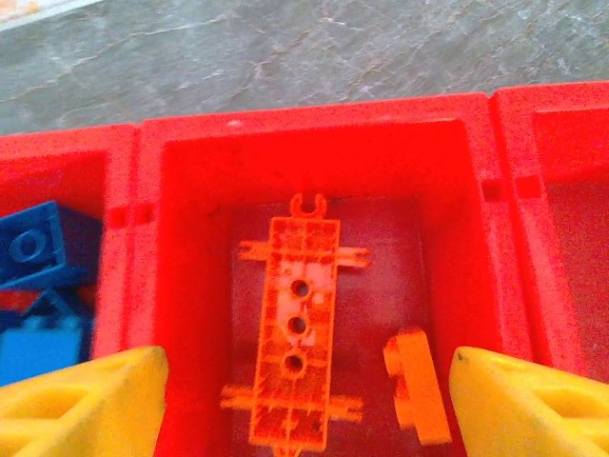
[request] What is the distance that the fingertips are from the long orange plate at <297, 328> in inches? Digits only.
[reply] 2.8
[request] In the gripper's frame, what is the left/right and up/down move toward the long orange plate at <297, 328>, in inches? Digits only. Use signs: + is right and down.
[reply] (-0.2, 1.6)
